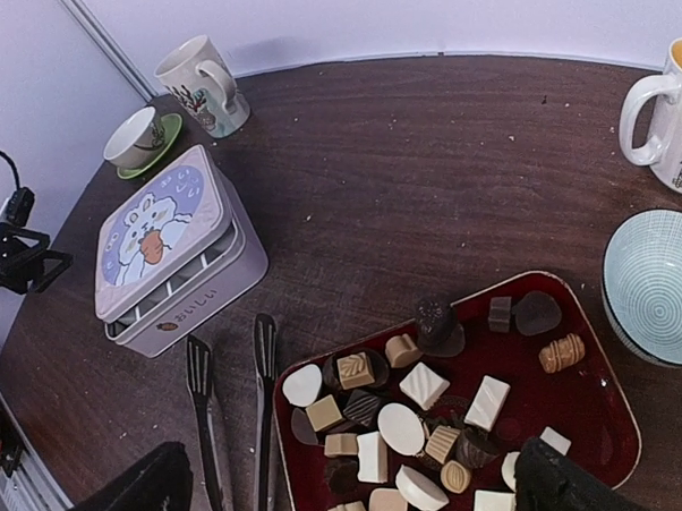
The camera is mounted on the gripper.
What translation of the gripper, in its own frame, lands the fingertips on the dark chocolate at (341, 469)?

I'd say 0.2 inches to the left, 5.3 inches down and 3.8 inches forward.

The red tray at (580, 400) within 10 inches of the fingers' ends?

yes

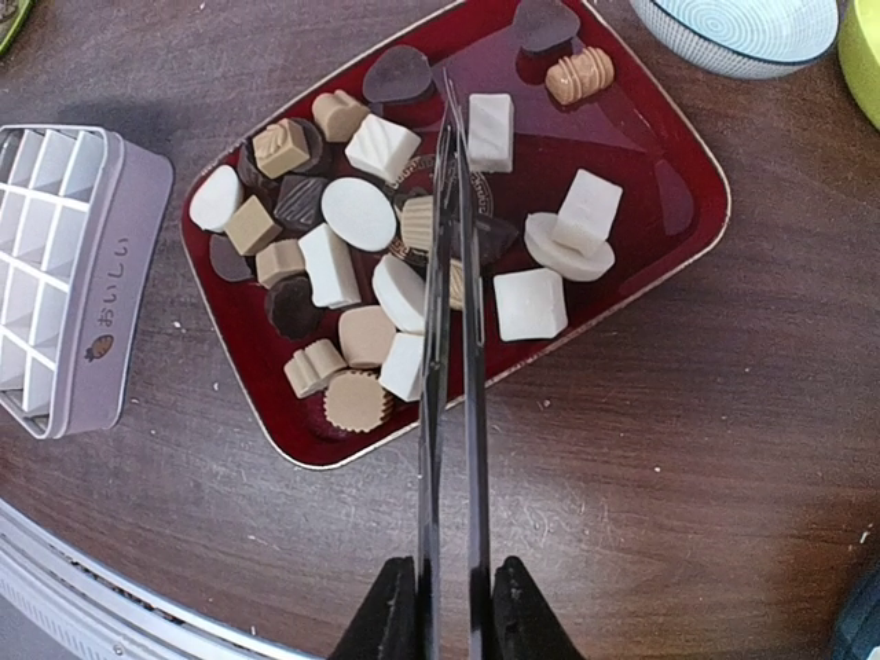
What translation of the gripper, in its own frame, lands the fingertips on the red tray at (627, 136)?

I'd say 3.3 inches to the right, 3.5 inches up and 6.1 inches forward.

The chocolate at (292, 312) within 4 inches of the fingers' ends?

no

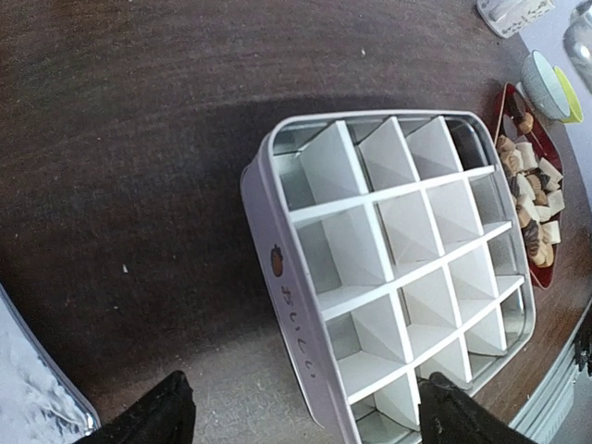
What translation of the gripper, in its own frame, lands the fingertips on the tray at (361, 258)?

I'd say 1.1 inches to the right, 0.2 inches up and 3.2 inches forward.

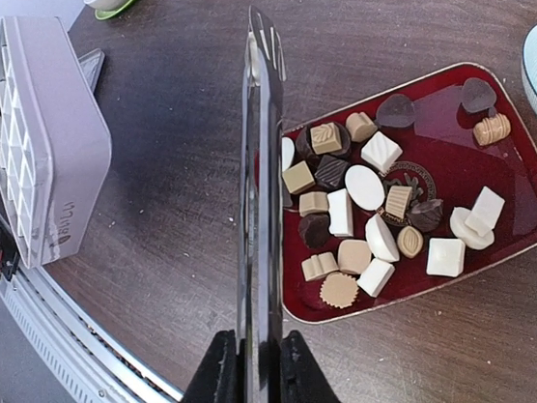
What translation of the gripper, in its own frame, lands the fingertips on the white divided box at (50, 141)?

I'd say 4.9 inches to the left, 1.3 inches up and 4.0 inches forward.

